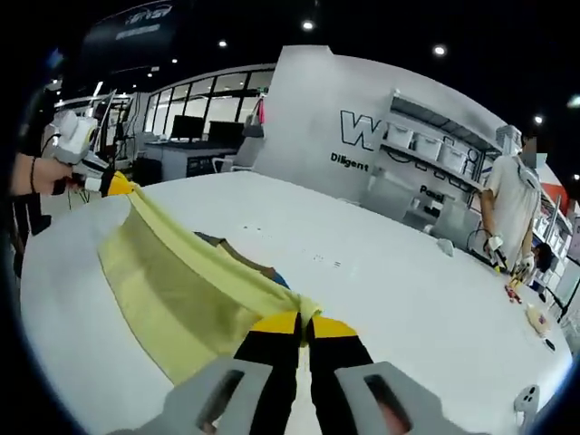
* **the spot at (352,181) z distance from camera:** 245 centimeters.
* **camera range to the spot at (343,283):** 33 centimeters.
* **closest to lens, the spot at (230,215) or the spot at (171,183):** The spot at (230,215).
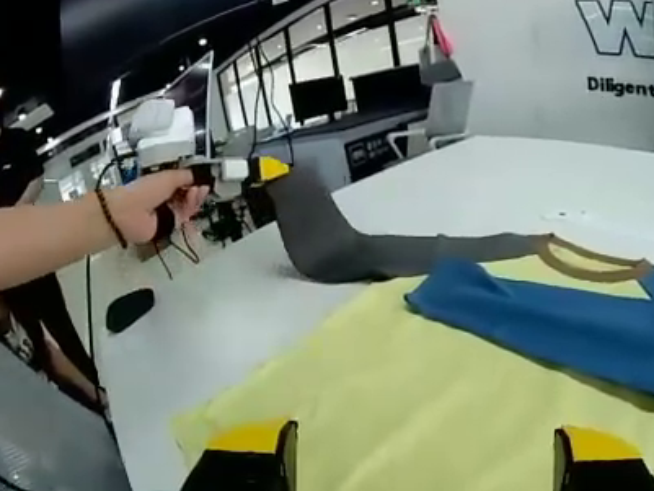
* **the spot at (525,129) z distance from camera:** 224 centimeters.
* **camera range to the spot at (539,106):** 209 centimeters.
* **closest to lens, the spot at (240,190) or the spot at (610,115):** The spot at (240,190).
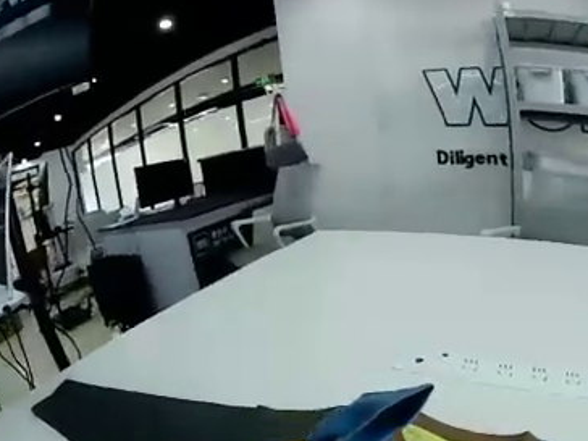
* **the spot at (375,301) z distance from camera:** 52 centimeters.
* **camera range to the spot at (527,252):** 64 centimeters.
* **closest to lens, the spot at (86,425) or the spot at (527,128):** The spot at (86,425).
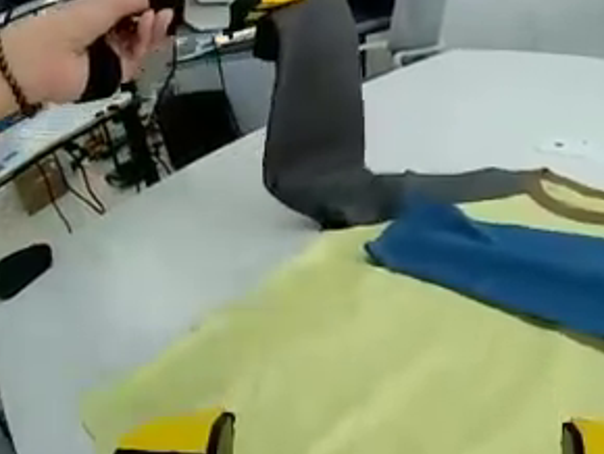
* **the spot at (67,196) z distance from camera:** 339 centimeters.
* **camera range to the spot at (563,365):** 20 centimeters.
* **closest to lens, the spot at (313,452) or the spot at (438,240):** The spot at (313,452).
